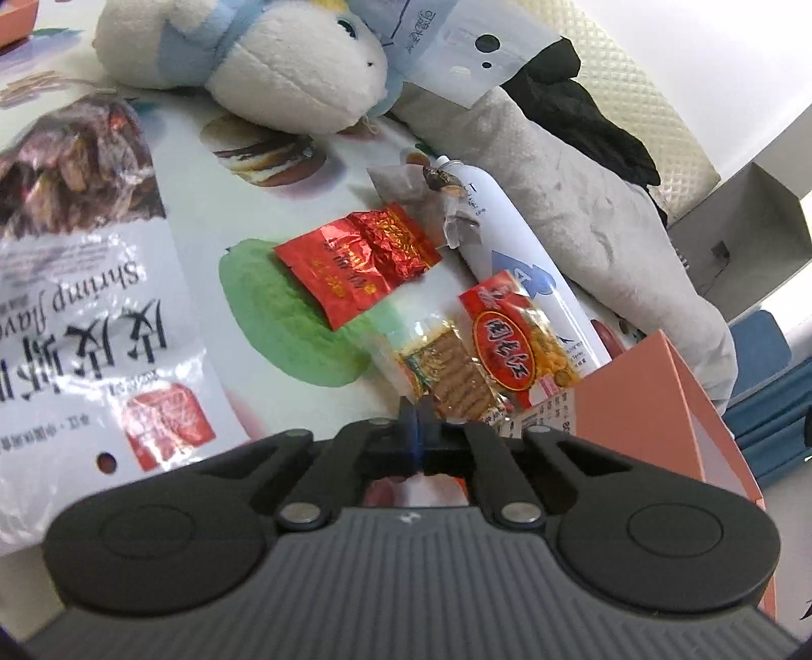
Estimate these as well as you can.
Q1. Which way would a fan aimed from the white bottle at <511, 246> at the plush toy push the air, left or right as seen by the camera?
a: left
b: right
A1. a

Q2. If the crinkled red foil snack packet at <350, 262> is pushed straight away from the white bottle at <511, 246>, which way does the crinkled red foil snack packet at <350, 262> slide in the image, left or right?
a: left
b: right
A2. a

Q3. Suppose both were swapped for identical balls at the same spots. Which ball would appear larger, the white bottle at <511, 246> or the plush toy?
a: the plush toy
b: the white bottle
A3. a

